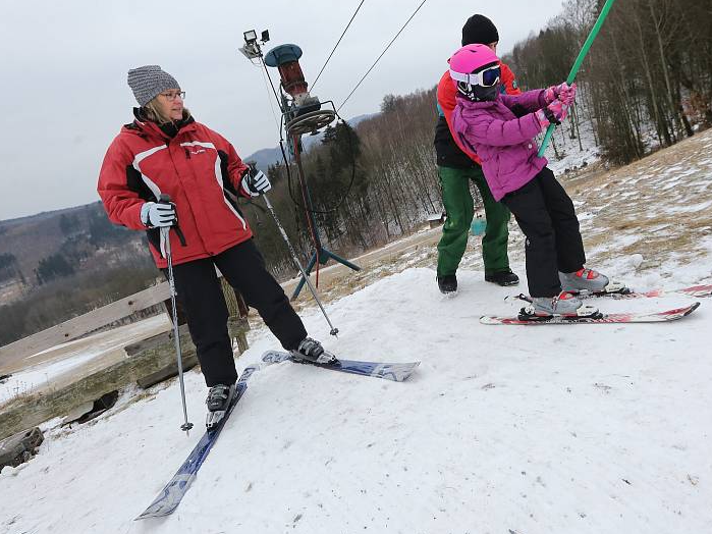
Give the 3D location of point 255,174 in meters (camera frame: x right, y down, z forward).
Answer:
(-0.83, -0.76, 3.40)

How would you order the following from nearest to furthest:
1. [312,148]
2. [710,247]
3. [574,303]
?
[574,303] < [710,247] < [312,148]

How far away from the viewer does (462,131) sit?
3.11 metres

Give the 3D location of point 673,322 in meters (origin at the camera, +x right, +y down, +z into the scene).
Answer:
(1.80, 0.31, 2.41)

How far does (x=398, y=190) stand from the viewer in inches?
1895

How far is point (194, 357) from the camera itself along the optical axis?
4.94 meters

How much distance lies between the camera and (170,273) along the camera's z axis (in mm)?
2980

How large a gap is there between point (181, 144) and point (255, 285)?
1.16 m

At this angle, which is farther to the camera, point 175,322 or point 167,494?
point 175,322

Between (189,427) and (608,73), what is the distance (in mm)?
32737

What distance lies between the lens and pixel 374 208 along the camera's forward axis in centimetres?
5026

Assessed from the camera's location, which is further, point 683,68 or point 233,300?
point 683,68

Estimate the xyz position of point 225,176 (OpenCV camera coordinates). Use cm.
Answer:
(-106, -73, 338)

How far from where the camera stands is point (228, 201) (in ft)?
10.5

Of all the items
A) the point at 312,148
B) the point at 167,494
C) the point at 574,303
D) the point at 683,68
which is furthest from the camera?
the point at 312,148

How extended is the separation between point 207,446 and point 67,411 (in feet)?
8.25

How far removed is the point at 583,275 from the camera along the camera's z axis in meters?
3.36

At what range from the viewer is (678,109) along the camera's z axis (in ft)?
81.5

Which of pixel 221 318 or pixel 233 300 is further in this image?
pixel 233 300

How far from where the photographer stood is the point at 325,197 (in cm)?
4459

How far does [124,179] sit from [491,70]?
2642mm

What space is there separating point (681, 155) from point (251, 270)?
27.1ft

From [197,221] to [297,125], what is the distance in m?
3.95
